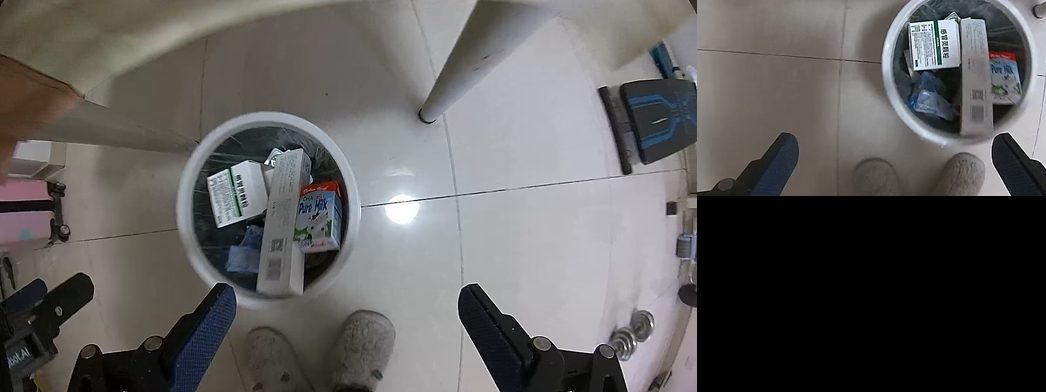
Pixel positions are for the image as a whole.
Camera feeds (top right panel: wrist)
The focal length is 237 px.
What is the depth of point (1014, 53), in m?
0.379
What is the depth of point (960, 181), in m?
0.550
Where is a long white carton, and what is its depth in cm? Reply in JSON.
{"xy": [975, 78], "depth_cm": 35.8}
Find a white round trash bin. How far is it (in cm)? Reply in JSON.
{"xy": [892, 74], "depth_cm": 34.3}
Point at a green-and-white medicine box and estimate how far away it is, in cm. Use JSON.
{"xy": [934, 45], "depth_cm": 36.9}
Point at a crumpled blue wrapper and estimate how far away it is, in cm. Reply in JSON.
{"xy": [930, 97], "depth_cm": 38.5}
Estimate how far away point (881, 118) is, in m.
0.611
